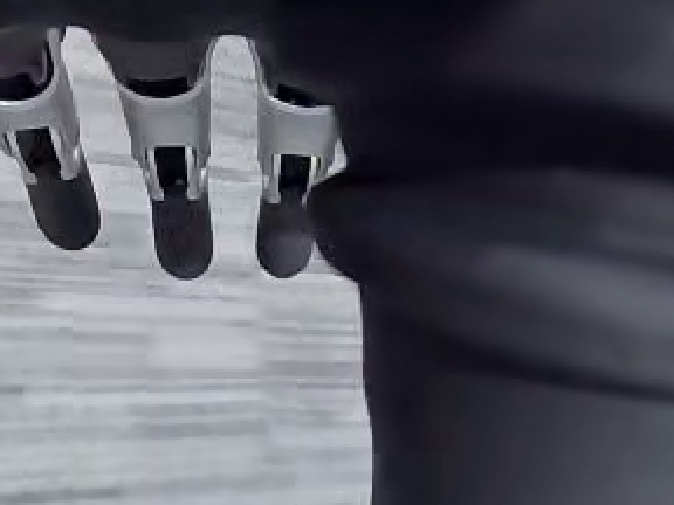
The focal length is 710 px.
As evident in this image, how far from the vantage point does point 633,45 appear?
2.20 inches

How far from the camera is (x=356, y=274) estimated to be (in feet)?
0.229

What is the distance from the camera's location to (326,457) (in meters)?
0.648

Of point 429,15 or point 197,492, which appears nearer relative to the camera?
point 429,15

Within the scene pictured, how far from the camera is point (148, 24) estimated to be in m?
0.086

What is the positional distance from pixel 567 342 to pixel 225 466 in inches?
22.74

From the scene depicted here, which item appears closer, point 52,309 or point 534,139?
point 534,139

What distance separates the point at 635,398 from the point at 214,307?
1.912ft

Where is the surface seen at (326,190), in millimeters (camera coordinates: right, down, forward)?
(-1, -6, 72)

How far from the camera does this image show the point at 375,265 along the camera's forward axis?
2.57 inches

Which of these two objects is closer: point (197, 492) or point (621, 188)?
point (621, 188)

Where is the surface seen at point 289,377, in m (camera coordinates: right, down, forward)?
(-0.046, 0.116, 0.648)

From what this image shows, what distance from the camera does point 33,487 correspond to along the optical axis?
51.7cm

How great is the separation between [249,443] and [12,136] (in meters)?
0.505

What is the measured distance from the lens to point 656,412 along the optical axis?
2.49 inches

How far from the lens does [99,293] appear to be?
580mm

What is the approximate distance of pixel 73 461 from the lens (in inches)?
21.09

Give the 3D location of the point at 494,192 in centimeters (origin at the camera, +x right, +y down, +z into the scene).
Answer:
(1.3, -0.5, 6.1)
